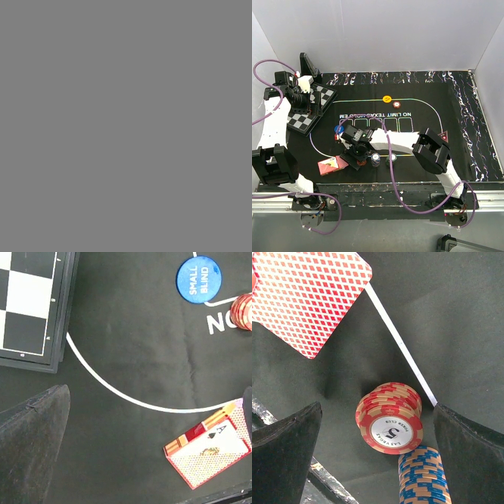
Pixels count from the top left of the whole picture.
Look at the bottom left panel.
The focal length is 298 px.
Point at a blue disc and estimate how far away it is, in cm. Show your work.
Location: (199, 277)
Edges: (199, 256), (199, 303)
Span in the image = 303 − 256 = 47 px
True span ≈ 4.9 cm
Distance from the camera = focal length × true span / span in the image = 298 × 4.9 / 47 = 31.1 cm
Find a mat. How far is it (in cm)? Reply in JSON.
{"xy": [127, 325], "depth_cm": 32.1}
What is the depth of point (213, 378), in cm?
35.8
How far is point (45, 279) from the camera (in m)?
0.26
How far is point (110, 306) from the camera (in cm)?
31.2
